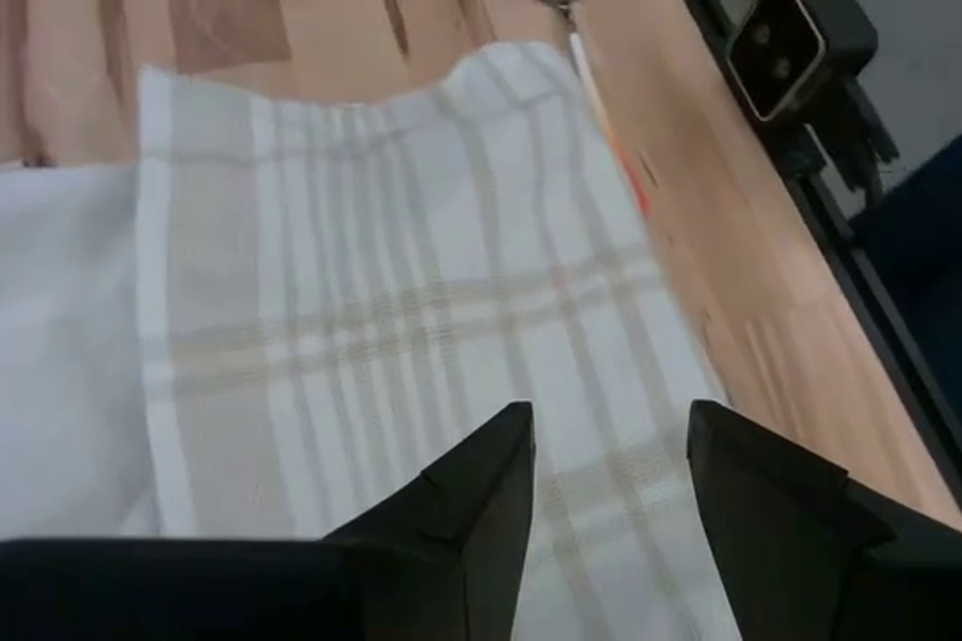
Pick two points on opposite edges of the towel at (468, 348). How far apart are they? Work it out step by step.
True size ≈ 18.0 cm
Edges: (143, 366), (691, 337)
Apparent size = √((691 - 143)² + (366 - 337)²) = 549 px
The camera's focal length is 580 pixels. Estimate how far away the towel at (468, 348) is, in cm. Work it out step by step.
Distance = focal length × true size / apparent size = 580 × 18.0 / 549 = 19.0 cm
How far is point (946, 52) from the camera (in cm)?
132.4
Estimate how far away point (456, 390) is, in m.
0.195
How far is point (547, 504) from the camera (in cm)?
18.5
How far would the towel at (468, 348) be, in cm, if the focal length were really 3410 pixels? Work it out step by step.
Distance = focal length × true size / apparent size = 3410 × 18.0 / 549 = 111.8 cm
